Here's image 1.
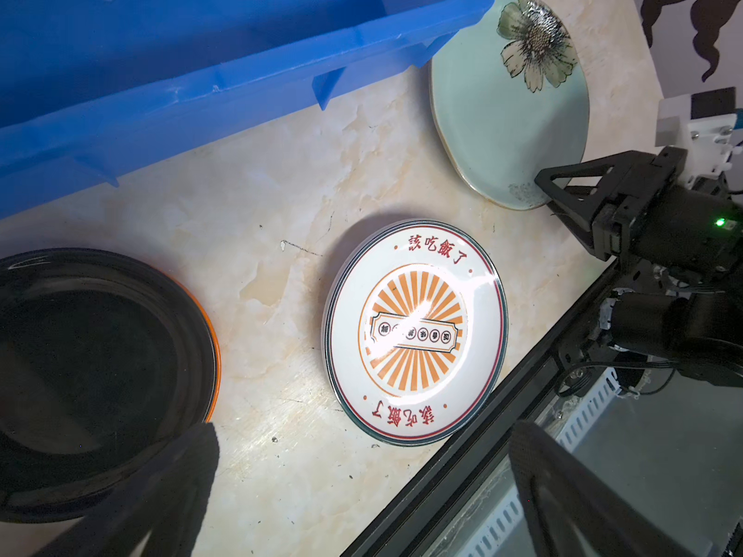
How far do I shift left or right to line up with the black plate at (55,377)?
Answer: left 18.9 centimetres
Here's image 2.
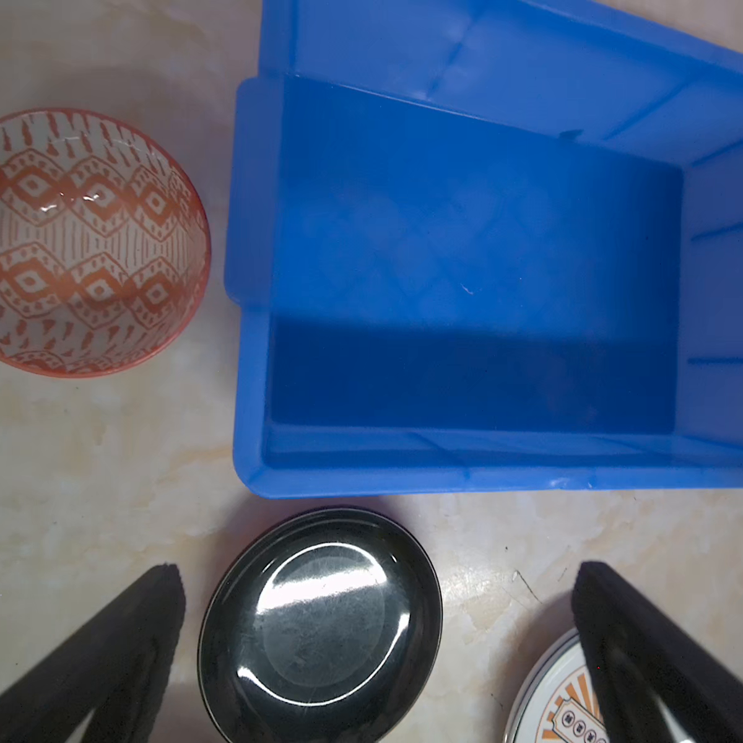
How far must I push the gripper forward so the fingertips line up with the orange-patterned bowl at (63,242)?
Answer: roughly 17.1 centimetres
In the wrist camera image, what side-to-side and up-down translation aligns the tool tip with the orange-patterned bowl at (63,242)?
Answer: left 16.7 centimetres; up 3.8 centimetres
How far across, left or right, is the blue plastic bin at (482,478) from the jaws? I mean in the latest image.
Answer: right 5.6 centimetres
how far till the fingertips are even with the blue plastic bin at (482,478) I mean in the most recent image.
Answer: roughly 9.4 centimetres
